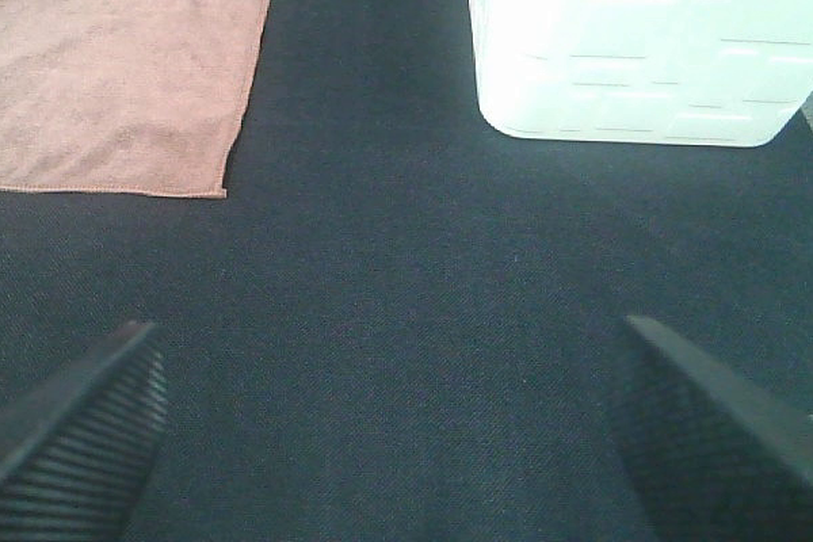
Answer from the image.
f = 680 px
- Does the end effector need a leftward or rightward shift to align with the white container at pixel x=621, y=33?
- right
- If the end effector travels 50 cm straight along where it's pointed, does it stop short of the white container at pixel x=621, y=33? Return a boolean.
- false
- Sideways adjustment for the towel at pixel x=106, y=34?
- left by 19.2 cm
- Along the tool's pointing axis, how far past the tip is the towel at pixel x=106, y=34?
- 40.3 cm
